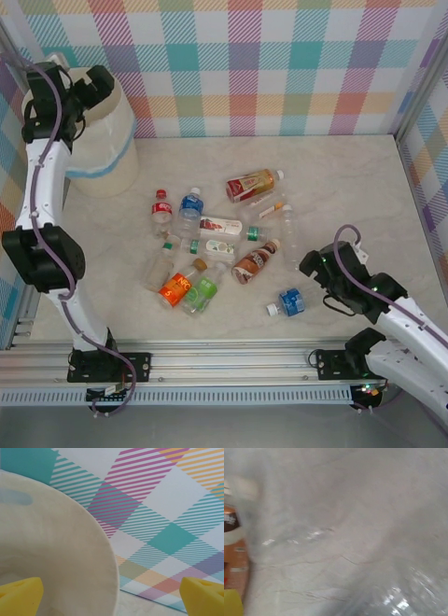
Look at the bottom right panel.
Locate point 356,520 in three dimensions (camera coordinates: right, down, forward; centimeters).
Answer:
(1.7, -0.9, 19.6)

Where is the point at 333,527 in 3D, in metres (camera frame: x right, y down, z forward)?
(-0.001, -0.004, 0.207)

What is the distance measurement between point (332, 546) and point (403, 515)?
0.07 meters

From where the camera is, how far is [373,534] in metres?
0.19

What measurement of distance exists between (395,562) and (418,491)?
56mm

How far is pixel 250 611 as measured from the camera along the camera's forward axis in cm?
25.8

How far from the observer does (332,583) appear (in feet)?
0.69

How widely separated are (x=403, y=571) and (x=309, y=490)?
4.14 inches

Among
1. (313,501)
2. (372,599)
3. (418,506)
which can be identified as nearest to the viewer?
(418,506)

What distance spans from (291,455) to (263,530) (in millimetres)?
78

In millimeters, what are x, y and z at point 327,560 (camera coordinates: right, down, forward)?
(-7, 24, 212)

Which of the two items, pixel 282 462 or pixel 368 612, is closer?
pixel 368 612

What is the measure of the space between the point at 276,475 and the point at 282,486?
0.043ft

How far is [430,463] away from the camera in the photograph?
0.17 meters

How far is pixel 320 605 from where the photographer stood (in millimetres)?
218

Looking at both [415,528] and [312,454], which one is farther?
[312,454]

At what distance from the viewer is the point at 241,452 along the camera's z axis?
0.830ft

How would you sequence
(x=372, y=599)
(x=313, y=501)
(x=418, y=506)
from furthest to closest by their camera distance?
(x=313, y=501) → (x=372, y=599) → (x=418, y=506)

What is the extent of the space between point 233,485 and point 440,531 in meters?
0.18

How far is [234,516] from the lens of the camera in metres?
0.22

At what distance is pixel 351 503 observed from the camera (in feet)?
0.65

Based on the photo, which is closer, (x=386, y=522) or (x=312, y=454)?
(x=386, y=522)

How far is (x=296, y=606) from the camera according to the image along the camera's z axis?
0.755ft
